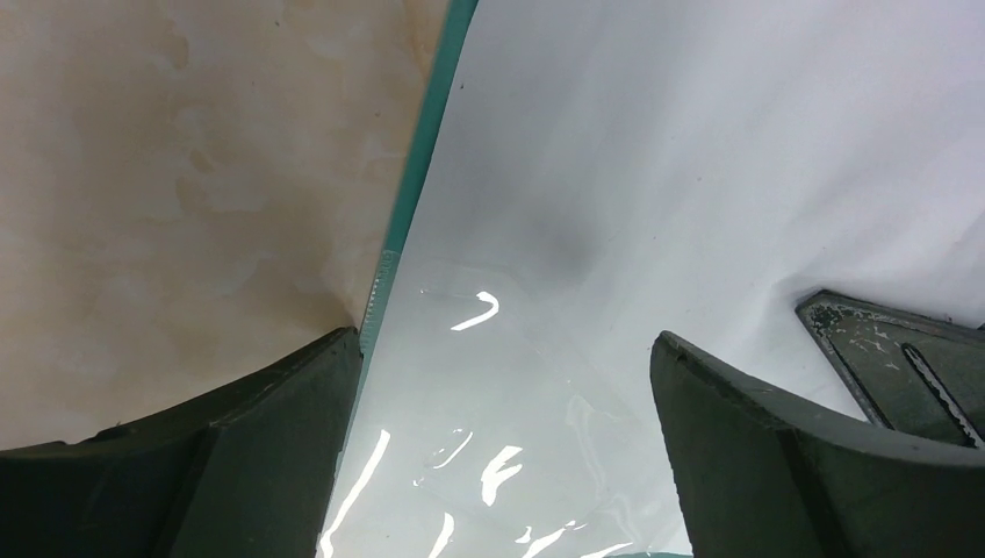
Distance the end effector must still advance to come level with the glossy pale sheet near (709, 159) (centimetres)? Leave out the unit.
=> 5.5
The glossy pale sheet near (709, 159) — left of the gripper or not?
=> no
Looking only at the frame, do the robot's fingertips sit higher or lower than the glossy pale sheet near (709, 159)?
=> lower
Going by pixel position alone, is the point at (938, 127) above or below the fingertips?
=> above
